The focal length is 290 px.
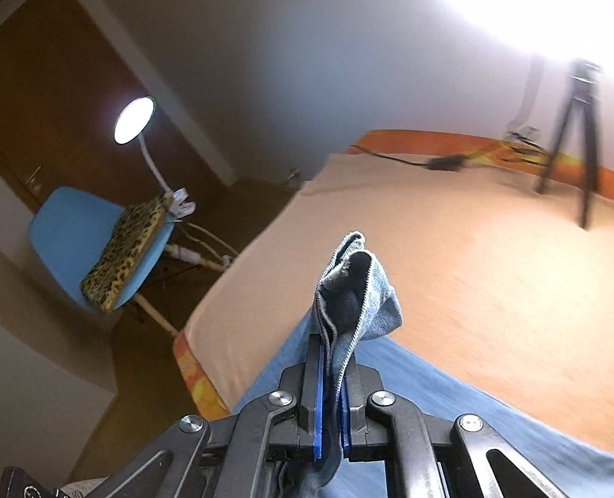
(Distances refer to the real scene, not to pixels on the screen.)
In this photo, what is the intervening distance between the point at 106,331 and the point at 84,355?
35.6 cm

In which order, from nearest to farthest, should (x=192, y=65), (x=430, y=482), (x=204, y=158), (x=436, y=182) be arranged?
(x=430, y=482) → (x=436, y=182) → (x=192, y=65) → (x=204, y=158)

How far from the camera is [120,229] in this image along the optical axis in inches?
32.08

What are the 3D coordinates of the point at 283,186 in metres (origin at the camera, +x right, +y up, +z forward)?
(-0.109, 0.286, 1.303)

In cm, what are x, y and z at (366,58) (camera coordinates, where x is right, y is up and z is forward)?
(10.9, 37.6, 47.2)

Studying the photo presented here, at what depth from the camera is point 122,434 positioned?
0.91 m

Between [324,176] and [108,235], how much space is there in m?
0.78

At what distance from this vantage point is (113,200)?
1.34m

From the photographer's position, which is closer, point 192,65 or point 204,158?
point 192,65

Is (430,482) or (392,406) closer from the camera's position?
(430,482)

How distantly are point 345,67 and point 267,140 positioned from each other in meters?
0.57

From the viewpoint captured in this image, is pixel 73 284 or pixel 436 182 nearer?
pixel 436 182

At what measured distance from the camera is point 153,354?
111.0 centimetres

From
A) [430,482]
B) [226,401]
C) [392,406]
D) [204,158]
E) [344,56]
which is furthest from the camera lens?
[204,158]

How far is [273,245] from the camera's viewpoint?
0.50 metres

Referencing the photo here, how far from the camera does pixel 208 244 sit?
1380mm

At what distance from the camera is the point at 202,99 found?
114.9 cm

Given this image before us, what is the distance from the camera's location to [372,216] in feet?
1.38

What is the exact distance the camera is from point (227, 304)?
1.511 ft

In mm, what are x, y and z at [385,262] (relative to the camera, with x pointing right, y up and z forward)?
(98, -16, 357)

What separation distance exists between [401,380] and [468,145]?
0.39 m

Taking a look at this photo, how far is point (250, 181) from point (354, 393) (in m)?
1.60

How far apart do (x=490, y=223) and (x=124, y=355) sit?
1613 mm
